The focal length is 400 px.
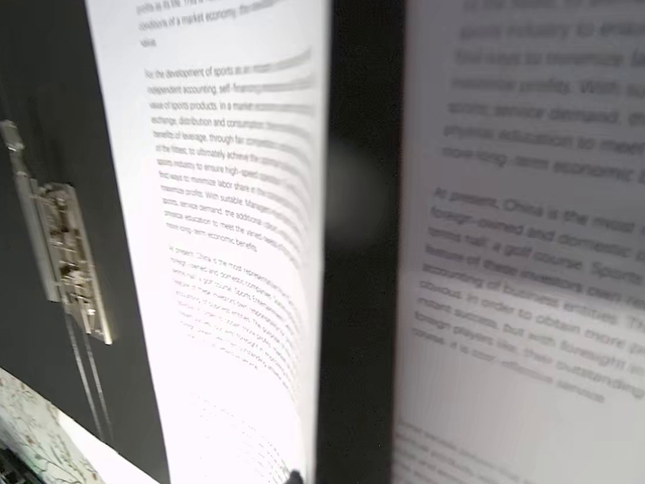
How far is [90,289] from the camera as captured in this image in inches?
9.91

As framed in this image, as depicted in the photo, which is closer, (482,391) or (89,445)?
(482,391)

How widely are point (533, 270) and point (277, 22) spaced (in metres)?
0.105

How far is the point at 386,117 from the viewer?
12.2 cm

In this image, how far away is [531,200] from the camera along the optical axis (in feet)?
0.349

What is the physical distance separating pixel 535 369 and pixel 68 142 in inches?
9.65

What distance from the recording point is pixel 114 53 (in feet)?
0.595

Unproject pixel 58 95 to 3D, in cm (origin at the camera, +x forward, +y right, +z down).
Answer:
(21.6, -14.2, -7.2)

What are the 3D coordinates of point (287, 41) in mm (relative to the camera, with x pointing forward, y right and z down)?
(133, -12, -59)

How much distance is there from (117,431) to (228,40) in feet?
0.925

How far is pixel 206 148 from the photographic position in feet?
0.538

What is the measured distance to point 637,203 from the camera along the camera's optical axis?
3.74 inches

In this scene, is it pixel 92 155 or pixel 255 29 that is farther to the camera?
pixel 92 155

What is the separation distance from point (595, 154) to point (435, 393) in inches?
3.21

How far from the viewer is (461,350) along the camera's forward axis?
0.126 metres

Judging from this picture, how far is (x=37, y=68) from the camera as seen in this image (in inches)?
8.66

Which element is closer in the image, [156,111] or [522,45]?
[522,45]

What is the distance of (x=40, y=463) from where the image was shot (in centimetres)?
44.8

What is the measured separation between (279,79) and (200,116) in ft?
0.138

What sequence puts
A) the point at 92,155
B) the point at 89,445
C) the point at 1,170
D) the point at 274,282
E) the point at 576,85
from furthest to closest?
1. the point at 89,445
2. the point at 1,170
3. the point at 92,155
4. the point at 274,282
5. the point at 576,85

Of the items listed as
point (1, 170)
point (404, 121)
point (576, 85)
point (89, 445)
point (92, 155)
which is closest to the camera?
point (576, 85)

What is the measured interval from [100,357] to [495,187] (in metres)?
0.277

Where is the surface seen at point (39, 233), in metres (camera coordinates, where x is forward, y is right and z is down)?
(0.269, -0.196, -0.005)
